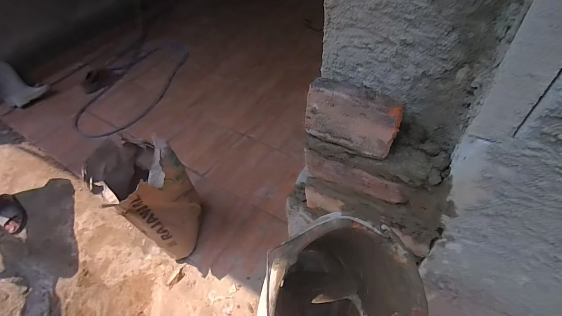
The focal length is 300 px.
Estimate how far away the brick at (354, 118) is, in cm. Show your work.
Endpoints: (306, 97), (398, 132)
True span ≈ 15.6 cm
Apparent span = √((398 - 306)² + (132 - 97)²) = 98 px
Distance from the camera = focal length × true span / apparent span = 300 × 15.6 / 98 = 47.8 cm
